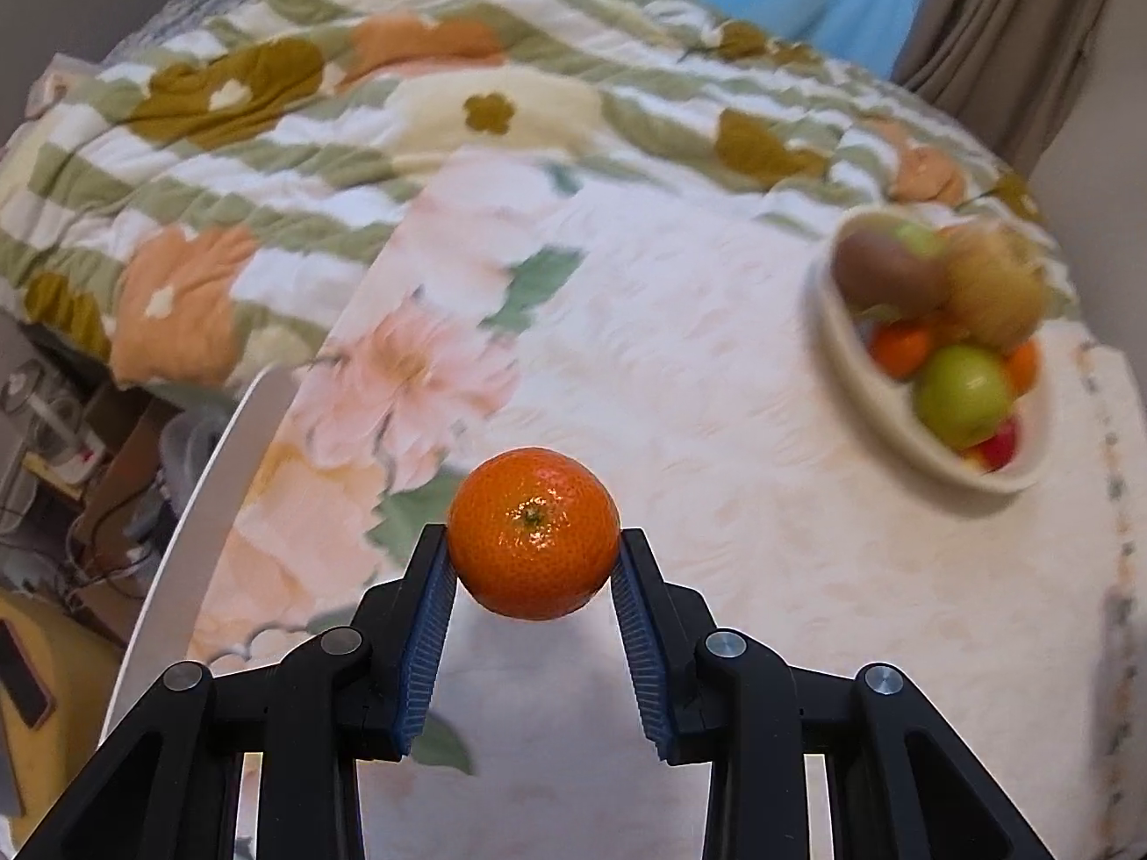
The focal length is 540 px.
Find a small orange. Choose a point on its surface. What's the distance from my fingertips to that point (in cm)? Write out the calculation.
Where the fingertips would meet: pixel (535, 544), depth ~ 13.1 cm
Small orange: pixel (531, 522), depth ~ 10.3 cm
Ahead = object depth - fingertip depth = 10.3 - 13.1 = -2.8 cm
Right of the fingertips ~ -0.1 cm
Down from the fingertips ~ -1.2 cm
Total distance = sqrt(ahead**2 + right**2 + down**2) = sqrt((-2.8)**2 + (-0.1)**2 + (-1.2)**2) = 3.0 cm
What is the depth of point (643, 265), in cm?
29.0
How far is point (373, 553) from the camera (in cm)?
20.7
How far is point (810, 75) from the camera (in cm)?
80.0
